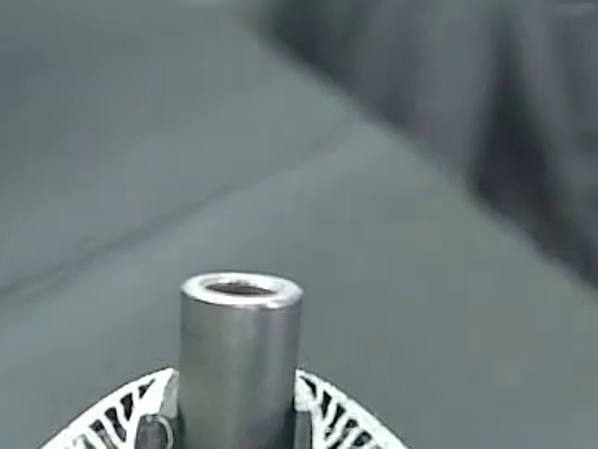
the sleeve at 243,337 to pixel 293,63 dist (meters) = 0.50
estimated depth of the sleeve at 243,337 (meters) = 0.12
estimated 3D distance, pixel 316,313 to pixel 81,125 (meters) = 0.19
